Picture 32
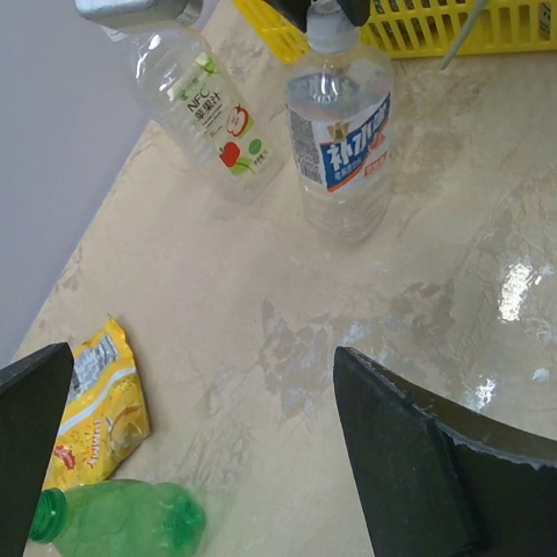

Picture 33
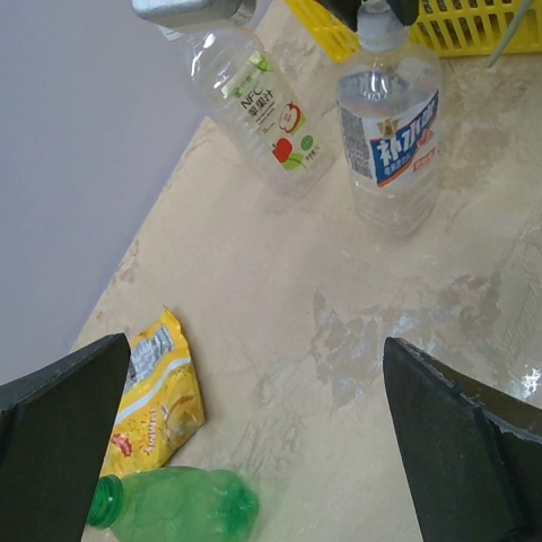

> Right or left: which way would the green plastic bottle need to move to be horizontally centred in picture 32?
right
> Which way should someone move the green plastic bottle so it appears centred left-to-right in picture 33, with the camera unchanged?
right
